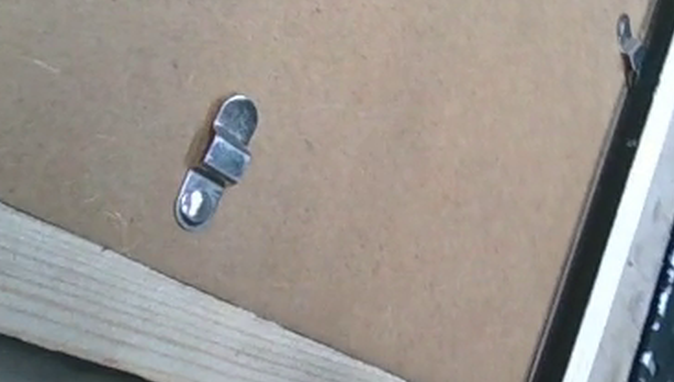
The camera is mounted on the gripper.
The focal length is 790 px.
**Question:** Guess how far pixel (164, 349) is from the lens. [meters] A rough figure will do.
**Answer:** 0.12 m from the camera.

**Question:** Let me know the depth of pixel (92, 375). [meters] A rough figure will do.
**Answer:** I'd say 0.13 m.

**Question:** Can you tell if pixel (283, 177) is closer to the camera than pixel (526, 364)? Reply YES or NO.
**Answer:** YES

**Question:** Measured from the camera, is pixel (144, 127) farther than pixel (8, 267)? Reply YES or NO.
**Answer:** YES

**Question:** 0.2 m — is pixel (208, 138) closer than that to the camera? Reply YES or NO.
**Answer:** YES

